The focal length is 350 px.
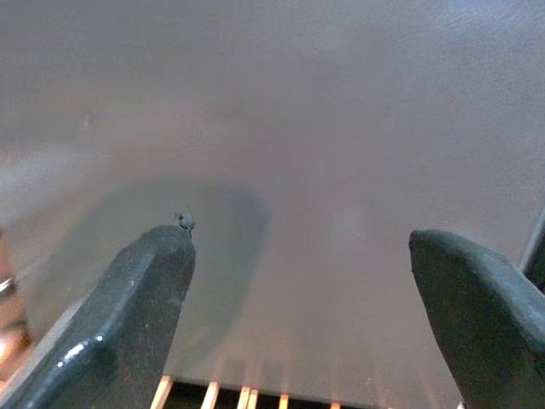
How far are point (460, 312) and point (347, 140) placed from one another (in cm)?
16.7

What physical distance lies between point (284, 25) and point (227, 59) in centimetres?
4.0

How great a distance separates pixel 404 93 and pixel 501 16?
6.2 cm

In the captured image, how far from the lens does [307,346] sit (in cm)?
30.6

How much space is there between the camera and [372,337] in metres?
0.29

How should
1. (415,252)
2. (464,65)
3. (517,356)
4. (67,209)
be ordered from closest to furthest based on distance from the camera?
(517,356) → (415,252) → (464,65) → (67,209)

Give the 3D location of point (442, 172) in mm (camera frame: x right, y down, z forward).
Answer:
(111, -22, 228)

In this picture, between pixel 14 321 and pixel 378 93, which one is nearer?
pixel 378 93

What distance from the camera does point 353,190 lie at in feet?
0.79

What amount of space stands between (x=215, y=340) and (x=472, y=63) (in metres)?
0.29

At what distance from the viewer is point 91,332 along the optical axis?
0.06 m

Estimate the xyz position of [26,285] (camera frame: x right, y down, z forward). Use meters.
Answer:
(-0.234, 0.075, 0.329)

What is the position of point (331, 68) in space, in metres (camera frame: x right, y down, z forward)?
(0.035, -0.083, 0.212)

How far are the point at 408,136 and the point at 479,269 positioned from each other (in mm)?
168

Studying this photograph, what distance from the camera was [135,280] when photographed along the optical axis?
66 millimetres

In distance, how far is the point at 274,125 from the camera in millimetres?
231

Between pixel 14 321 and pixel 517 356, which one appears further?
pixel 14 321

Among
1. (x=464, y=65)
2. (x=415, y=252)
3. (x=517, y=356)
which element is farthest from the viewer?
(x=464, y=65)

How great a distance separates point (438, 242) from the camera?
0.280ft

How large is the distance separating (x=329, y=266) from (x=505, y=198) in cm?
12.8

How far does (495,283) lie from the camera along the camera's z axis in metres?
0.07

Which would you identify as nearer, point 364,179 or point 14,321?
point 364,179

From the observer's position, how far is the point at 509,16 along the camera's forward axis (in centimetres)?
19.0
